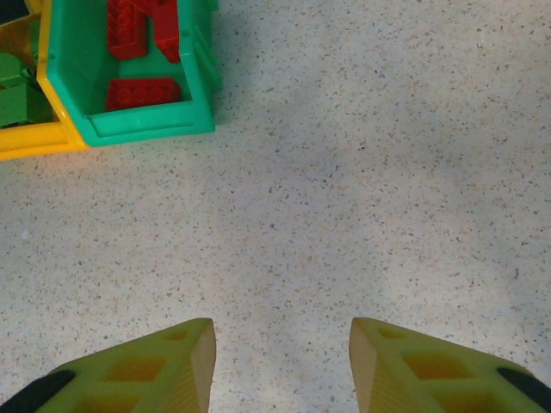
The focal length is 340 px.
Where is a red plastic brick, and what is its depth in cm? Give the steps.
Location: (126, 23)
Edges: (108, 30), (146, 30)
Size in the image = 146 - 108 = 38 px
Physical size ≈ 3.6 cm
Distance = focal length · physical size / size in the image = 340 · 3.6 / 38 = 32.2 cm
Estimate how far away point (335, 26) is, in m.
0.315
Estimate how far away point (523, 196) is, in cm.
26.0
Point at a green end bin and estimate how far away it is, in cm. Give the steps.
Location: (83, 68)
Edges: (47, 73), (217, 73)
Size in the image = 217 - 47 = 170 px
Physical size ≈ 13.3 cm
Distance = focal length · physical size / size in the image = 340 · 13.3 / 170 = 26.6 cm
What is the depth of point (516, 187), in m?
0.263
